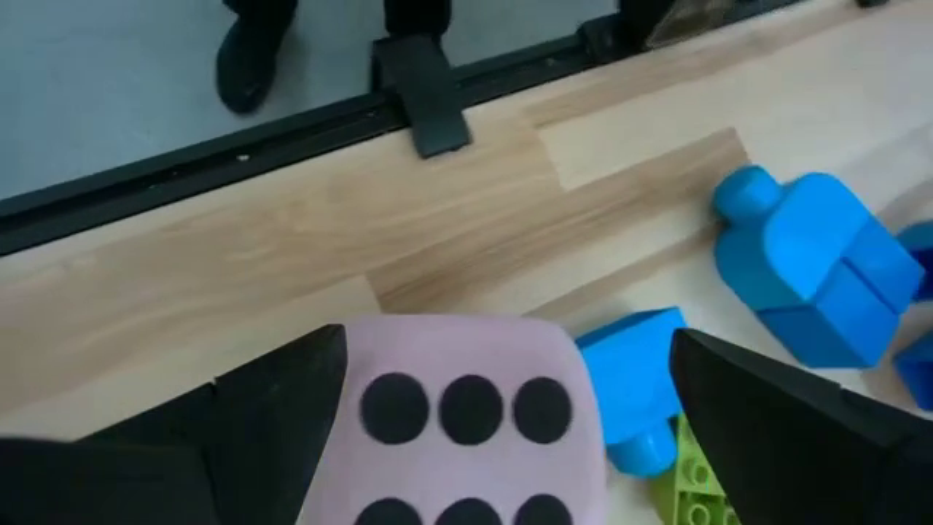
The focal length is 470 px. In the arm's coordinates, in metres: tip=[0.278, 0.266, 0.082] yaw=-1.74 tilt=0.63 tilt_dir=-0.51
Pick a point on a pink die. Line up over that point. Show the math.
Pink die: at (464, 442)
Where the gripper would land: (492, 348)
Gap right in the image ≈ -0.007 m
Gap up in the image ≈ -0.023 m
Image right, in the arm's axes = (cos(yaw), sin(yaw)) = (cos(-1.74), sin(-1.74)) = (-0.168, -0.986)
Image up, in the arm's axes = (-sin(yaw), cos(yaw)) = (0.986, -0.168)
Move = gap right * image right + gap up * image up = -0.007 * (-0.168, -0.986) + (-0.023) * (0.986, -0.168) = (-0.022, 0.011) m
Goal = tip + move = (0.278, 0.266) + (-0.022, 0.011) = (0.256, 0.277) m
Distance to move = sqrt((-0.022)^2 + 0.011^2) = 0.025 m
Lined up before the move (within 0.02 m)? 0.025 >= 0.02, so no
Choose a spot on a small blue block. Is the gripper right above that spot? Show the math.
Small blue block: at (911, 358)
Where the gripper would land: (492, 348)
Gap right in the image ≈ 0.247 m
Gap up in the image ≈ 0.001 m
Image right, in the arm's axes = (cos(yaw), sin(yaw)) = (cos(-1.74), sin(-1.74)) = (-0.168, -0.986)
Image up, in the arm's axes = (-sin(yaw), cos(yaw)) = (0.986, -0.168)
Move = gap right * image right + gap up * image up = 0.247 * (-0.168, -0.986) + 0.001 * (0.986, -0.168) = (-0.041, -0.244) m
Goal = tip + move = (0.278, 0.266) + (-0.041, -0.244) = (0.237, 0.022) m
Distance to move = sqrt((-0.041)^2 + (-0.244)^2) = 0.247 m
Lined up (within 0.02 m)? 0.247 >= 0.02, so no
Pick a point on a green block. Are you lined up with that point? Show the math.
Green block: at (691, 502)
Where the gripper would land: (492, 348)
Gap right in the image ≈ 0.102 m
Gap up in the image ≈ -0.059 m
Image right, in the arm's axes = (cos(yaw), sin(yaw)) = (cos(-1.74), sin(-1.74)) = (-0.168, -0.986)
Image up, in the arm's axes = (-sin(yaw), cos(yaw)) = (0.986, -0.168)
Move = gap right * image right + gap up * image up = 0.102 * (-0.168, -0.986) + (-0.059) * (0.986, -0.168) = (-0.075, -0.091) m
Goal = tip + move = (0.278, 0.266) + (-0.075, -0.091) = (0.203, 0.175) m
Distance to move = sqrt((-0.075)^2 + (-0.091)^2) = 0.118 m
Lined up (within 0.02 m)? 0.118 >= 0.02, so no
